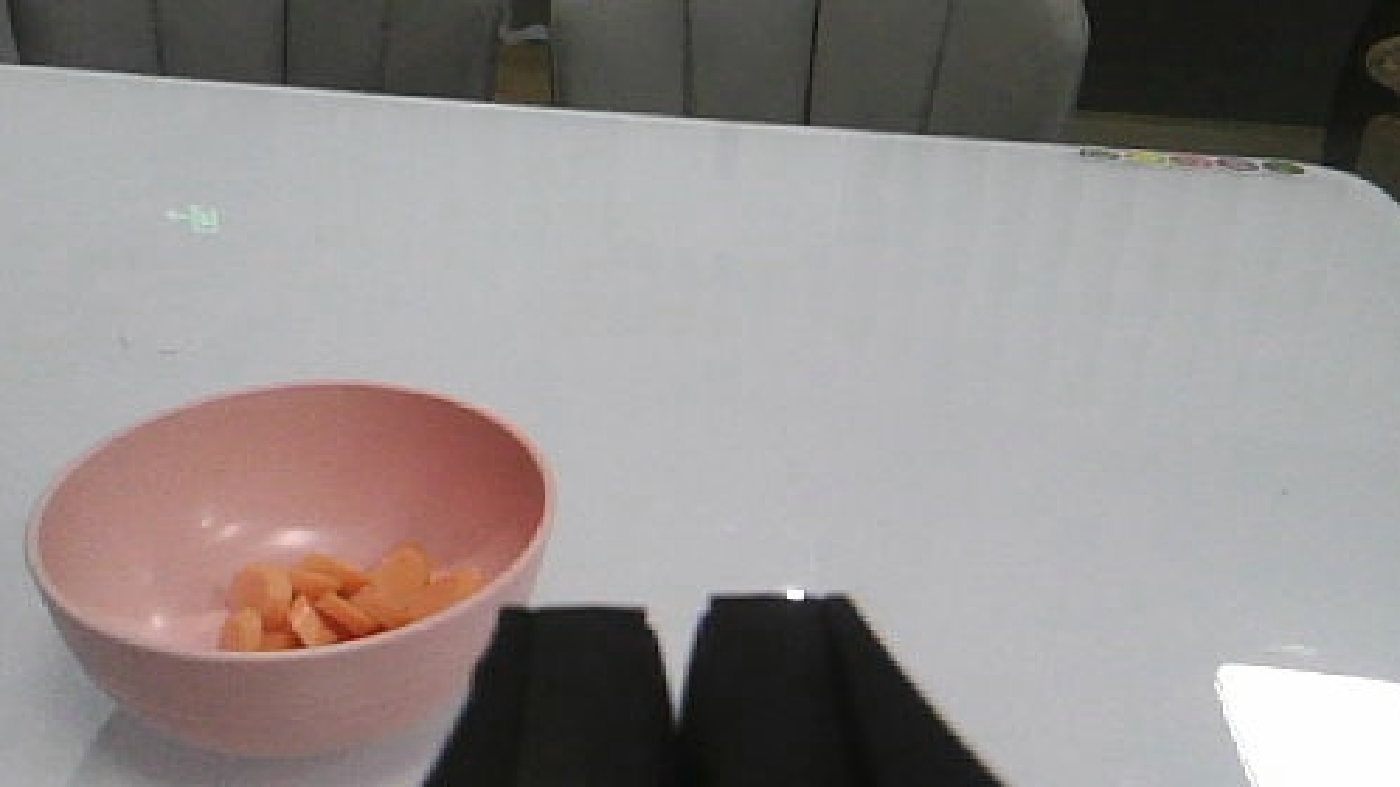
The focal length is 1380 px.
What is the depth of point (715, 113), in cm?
132.3
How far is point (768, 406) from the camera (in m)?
0.551
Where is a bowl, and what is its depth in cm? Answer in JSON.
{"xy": [223, 484], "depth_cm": 41.4}
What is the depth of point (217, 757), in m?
0.359
